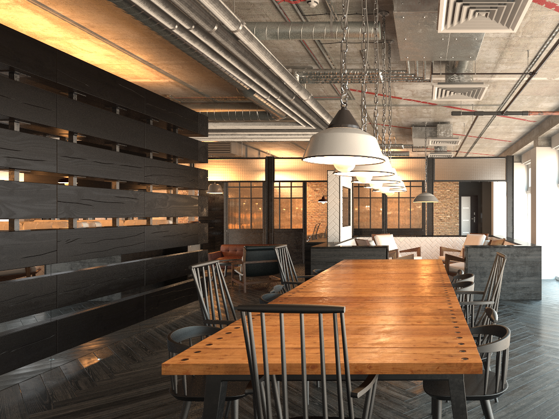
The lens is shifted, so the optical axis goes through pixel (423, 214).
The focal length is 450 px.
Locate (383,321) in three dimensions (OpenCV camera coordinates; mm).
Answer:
(-197, 532, 2256)

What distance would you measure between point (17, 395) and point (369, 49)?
4226mm

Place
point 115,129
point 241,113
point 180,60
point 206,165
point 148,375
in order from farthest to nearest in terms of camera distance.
point 206,165, point 241,113, point 180,60, point 115,129, point 148,375

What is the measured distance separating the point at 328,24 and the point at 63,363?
3774mm

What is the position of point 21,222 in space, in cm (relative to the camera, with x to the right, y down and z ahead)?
(-407, 9, 459)

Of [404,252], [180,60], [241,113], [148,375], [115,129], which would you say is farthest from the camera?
[404,252]

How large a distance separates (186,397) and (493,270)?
7.15 ft

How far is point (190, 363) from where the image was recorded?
1.63 meters

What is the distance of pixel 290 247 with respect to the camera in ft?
40.1

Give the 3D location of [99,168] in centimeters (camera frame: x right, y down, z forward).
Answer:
(-313, -44, 438)

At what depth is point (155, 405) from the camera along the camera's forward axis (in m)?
3.15

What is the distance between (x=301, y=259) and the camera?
12220 mm

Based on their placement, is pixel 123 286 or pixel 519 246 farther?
pixel 519 246

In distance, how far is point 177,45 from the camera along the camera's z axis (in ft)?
12.8

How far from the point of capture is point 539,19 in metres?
4.15

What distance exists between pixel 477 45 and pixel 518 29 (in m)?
0.54

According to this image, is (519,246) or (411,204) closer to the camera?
(519,246)

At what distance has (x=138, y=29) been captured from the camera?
4355 mm

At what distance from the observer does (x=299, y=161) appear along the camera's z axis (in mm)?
11177

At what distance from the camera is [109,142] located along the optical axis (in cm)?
468

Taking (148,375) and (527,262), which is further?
(527,262)

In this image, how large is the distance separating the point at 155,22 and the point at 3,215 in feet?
6.00

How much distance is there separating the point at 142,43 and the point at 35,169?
1763 millimetres
